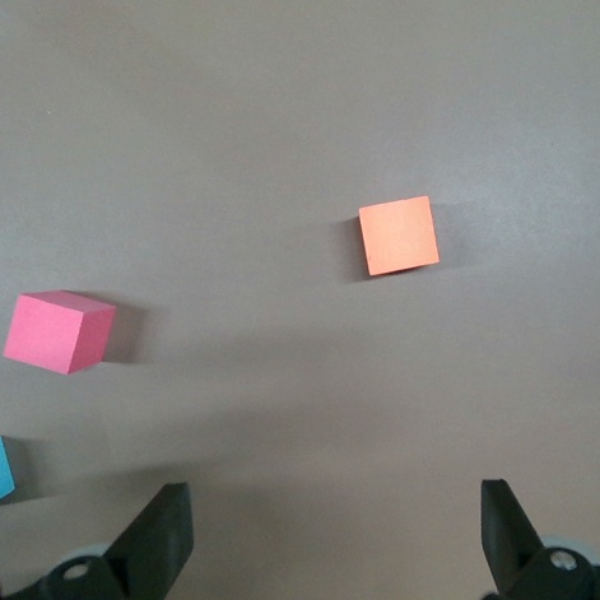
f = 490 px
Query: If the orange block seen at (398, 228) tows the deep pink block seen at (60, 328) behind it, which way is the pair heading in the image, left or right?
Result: Right
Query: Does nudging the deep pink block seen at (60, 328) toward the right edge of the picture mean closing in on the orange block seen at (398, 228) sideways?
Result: Yes
